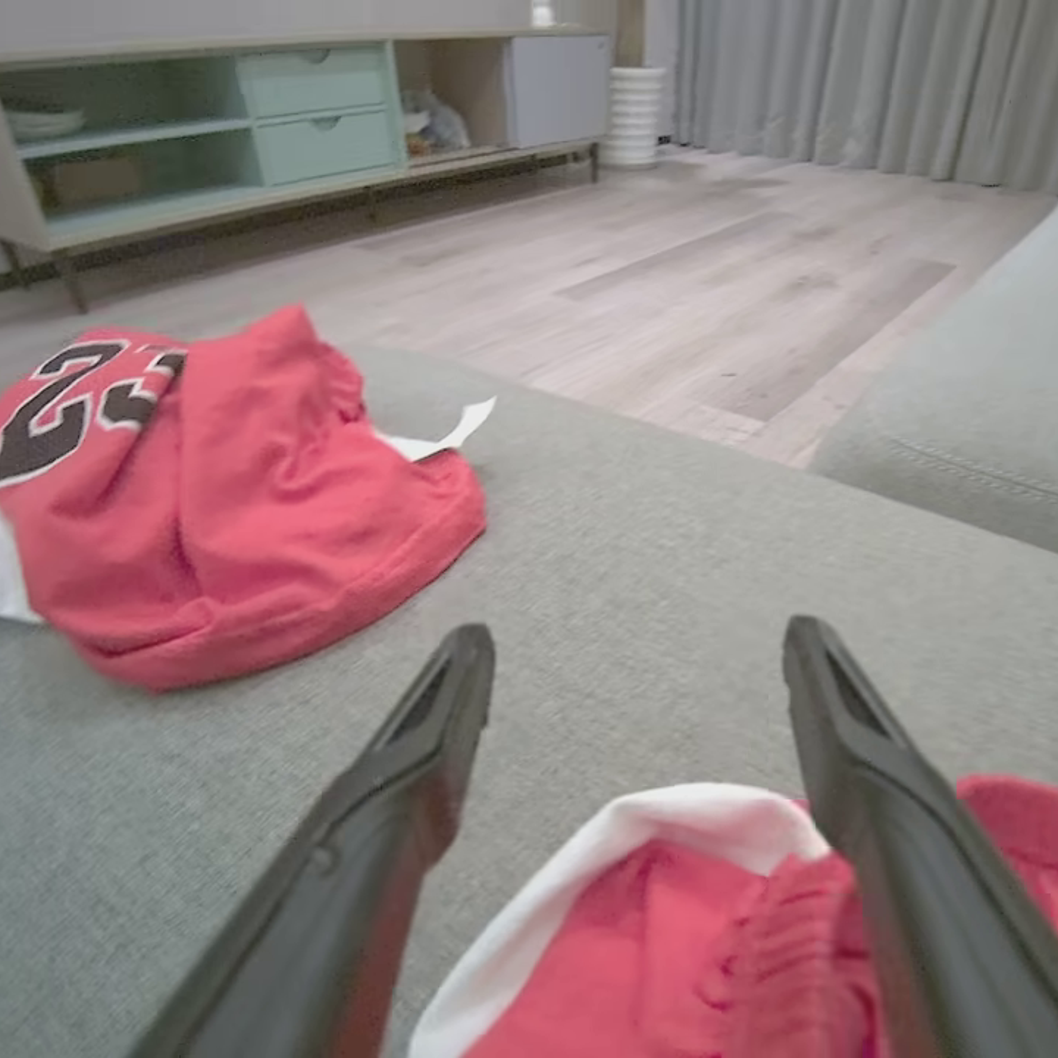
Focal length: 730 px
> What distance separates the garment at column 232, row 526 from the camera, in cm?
The garment at column 232, row 526 sits about 25.4 centimeters away.
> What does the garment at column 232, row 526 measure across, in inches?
5.1 inches
